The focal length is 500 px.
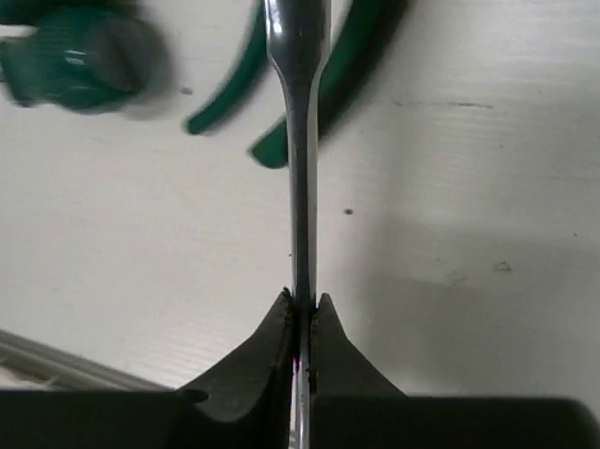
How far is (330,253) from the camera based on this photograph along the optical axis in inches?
7.09

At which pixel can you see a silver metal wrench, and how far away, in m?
[302,129], 0.106 m

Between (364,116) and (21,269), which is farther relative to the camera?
(21,269)

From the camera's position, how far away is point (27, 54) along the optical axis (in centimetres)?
17.0

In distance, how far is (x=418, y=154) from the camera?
5.89 inches

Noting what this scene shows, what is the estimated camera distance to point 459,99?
0.138 meters

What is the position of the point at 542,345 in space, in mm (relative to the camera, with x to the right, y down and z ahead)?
(79, 39, 156)

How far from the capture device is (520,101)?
13.1 cm

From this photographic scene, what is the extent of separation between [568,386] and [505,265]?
0.049 meters

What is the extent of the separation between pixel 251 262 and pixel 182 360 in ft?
0.267

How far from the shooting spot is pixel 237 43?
0.535ft

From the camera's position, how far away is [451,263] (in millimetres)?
159

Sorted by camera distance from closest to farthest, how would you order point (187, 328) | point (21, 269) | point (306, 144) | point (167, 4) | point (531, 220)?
1. point (306, 144)
2. point (531, 220)
3. point (167, 4)
4. point (187, 328)
5. point (21, 269)

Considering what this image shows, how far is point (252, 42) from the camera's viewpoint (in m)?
0.155

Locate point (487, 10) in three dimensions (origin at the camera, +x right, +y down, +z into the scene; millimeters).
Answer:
(48, -54, 126)

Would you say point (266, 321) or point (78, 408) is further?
point (266, 321)

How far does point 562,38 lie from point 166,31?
0.123m
